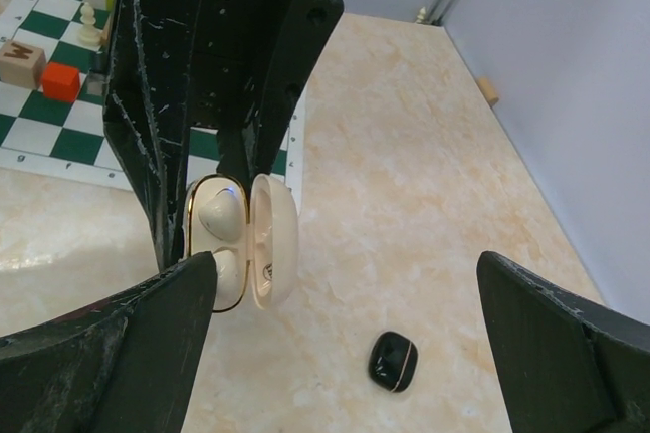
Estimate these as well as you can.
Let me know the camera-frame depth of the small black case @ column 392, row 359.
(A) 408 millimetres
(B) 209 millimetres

(A) 408 millimetres

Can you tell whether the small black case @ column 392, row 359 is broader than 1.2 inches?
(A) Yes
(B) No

(A) Yes

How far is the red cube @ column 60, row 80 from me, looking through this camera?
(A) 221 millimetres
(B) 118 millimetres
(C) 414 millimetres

(C) 414 millimetres

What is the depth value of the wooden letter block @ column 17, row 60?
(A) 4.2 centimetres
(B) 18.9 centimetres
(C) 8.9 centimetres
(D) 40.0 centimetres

(D) 40.0 centimetres

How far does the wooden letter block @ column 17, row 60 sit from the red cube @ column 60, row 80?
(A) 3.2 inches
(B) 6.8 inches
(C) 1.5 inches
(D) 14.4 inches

(C) 1.5 inches

